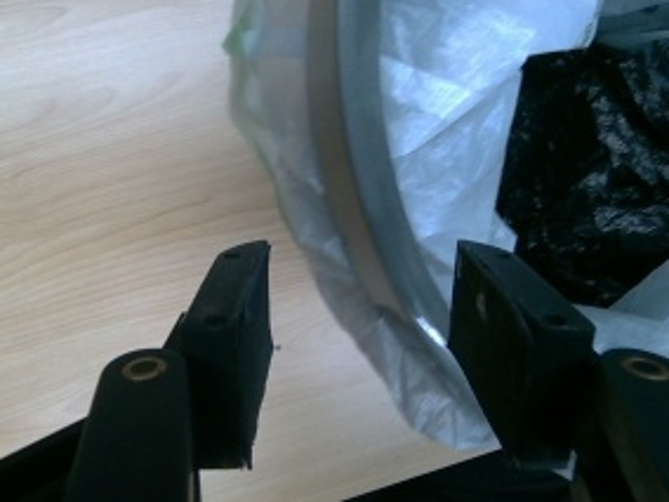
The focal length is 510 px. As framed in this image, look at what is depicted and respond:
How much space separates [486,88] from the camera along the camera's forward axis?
0.136 m

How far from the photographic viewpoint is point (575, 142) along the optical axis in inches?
9.87

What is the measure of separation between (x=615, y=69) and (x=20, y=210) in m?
0.389

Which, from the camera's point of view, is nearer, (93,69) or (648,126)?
(648,126)

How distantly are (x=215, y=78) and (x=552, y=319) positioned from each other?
0.359 m

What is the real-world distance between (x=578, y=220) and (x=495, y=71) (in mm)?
123

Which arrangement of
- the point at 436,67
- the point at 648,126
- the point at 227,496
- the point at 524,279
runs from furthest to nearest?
the point at 227,496 > the point at 648,126 > the point at 436,67 > the point at 524,279

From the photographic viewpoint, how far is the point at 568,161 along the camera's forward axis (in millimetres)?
251

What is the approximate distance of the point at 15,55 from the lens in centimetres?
35.8

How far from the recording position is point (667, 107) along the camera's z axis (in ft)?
0.858

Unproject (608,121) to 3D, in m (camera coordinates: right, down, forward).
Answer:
(0.128, -0.060, 0.244)

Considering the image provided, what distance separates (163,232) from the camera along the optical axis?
0.384 meters

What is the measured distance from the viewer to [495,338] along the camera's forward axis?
0.282 feet

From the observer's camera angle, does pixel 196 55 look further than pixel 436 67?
Yes

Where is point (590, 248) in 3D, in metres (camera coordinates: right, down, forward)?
(0.115, -0.001, 0.235)

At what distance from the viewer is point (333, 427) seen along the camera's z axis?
0.419 meters

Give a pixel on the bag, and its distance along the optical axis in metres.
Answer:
[472, 102], 0.136 metres
